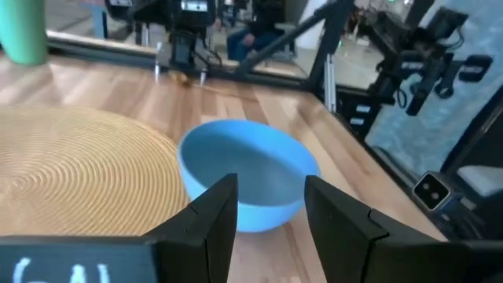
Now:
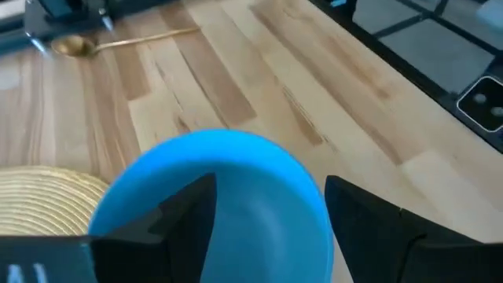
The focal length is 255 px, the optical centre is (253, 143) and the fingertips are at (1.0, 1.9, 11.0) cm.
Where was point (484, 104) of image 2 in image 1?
[428, 190]
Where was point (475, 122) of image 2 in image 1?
[422, 202]
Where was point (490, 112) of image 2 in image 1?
[430, 195]
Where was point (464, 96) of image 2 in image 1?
[417, 184]
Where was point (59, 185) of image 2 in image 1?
[145, 133]
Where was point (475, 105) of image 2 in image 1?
[422, 190]
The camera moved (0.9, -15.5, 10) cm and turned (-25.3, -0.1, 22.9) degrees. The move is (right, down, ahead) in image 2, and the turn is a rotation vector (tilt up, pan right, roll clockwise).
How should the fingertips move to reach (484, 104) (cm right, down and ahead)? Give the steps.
Same point in image 1: (428, 190)
Lens distortion: small
Without the rotation = (428, 190) rotated by (25.3, 0.1, -22.9) degrees = (424, -1)
Shift in y = -1 − 104 = -105 px
Pixels from centre = -1 − 143 = -144 px
Depth = (focal length × move down − pixels from centre × move ahead) / shift = (255 × (-15.5) − (-144) × 10) / (-105) = (-3952.5 − (-1440)) / (-105) = -2512.5 / (-105) = 23.9 cm
Right of the camera ≈ 21.9 cm
Down from the camera ≈ -3.7 cm
Offset = (right, down, depth) − fingertips = (21.9, -3.7, 23.9) − (1.0, 1.9, 11.0) = (20.9, -5.6, 12.9) cm
Between the fingers? no
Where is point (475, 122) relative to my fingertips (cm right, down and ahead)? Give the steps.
Same point in image 1: (422, 202)
Lens distortion: small
Without the rotation = (422, 202) rotated by (25.3, 0.1, -22.9) degrees = (419, 15)
Shift in y = 15 − 122 = -107 px
Pixels from centre = 15 − 143 = -128 px
Depth = (focal length × move down − pixels from centre × move ahead) / shift = (255 × (-15.5) − (-128) × 10) / (-107) = (-3952.5 − (-1280)) / (-107) = -2672.5 / (-107) = 25.0 cm
Right of the camera ≈ 22.1 cm
Down from the camera ≈ -2.1 cm
Offset = (right, down, depth) − fingertips = (22.1, -2.1, 25.0) − (1.0, 1.9, 11.0) = (21.1, -4.0, 14.0) cm
Between the fingers? no
